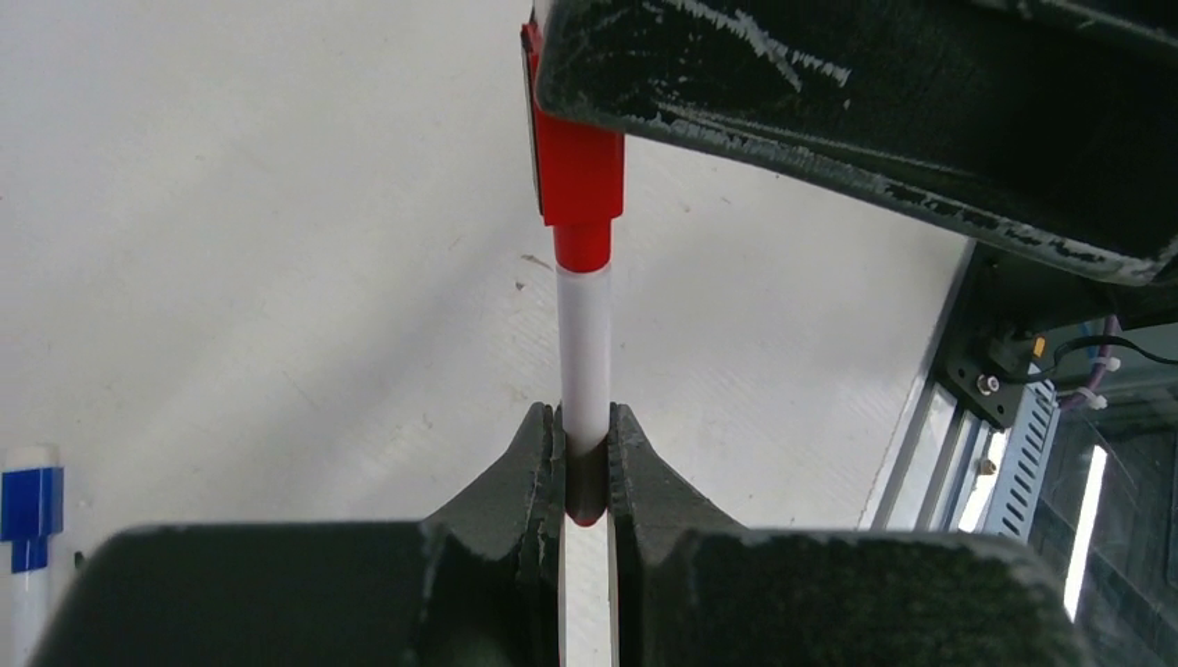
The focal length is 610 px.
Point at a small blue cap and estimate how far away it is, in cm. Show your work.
Location: (31, 487)
Edges: (31, 468), (31, 569)
Size in the image = 569 - 468 = 101 px
True size ≈ 3.2 cm
Depth = focal length · true size / size in the image = 610 · 3.2 / 101 = 19.3 cm
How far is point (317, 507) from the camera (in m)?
0.236
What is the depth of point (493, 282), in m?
0.285
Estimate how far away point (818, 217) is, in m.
0.379
